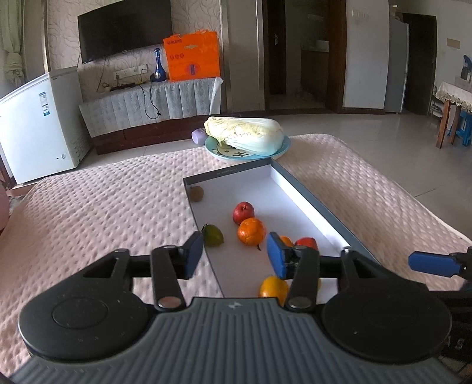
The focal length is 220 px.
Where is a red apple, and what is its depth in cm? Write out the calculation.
Pixel: (243, 211)
Opposite edges: (232, 217), (253, 206)
Apparent size = sqrt((253 - 232)^2 + (217 - 206)^2) = 24 px
Physical size: about 3.4 cm
Depth = focal length * physical size / apparent size = 220 * 3.4 / 24 = 31.2 cm
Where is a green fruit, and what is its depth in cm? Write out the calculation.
Pixel: (212, 234)
Opposite edges: (210, 224), (215, 246)
Apparent size = sqrt((215 - 210)^2 + (246 - 224)^2) = 23 px
Physical size: about 3.0 cm
Depth = focal length * physical size / apparent size = 220 * 3.0 / 23 = 28.7 cm
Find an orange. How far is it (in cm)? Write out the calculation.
Pixel: (251, 231)
Opposite edges: (244, 243), (259, 220)
Apparent size = sqrt((259 - 244)^2 + (243 - 220)^2) = 27 px
Physical size: about 3.6 cm
Depth = focal length * physical size / apparent size = 220 * 3.6 / 27 = 29.3 cm
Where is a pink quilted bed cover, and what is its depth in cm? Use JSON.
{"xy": [74, 218], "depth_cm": 35.5}
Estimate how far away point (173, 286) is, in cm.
6.9
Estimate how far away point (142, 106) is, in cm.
156.6
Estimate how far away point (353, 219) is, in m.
0.325
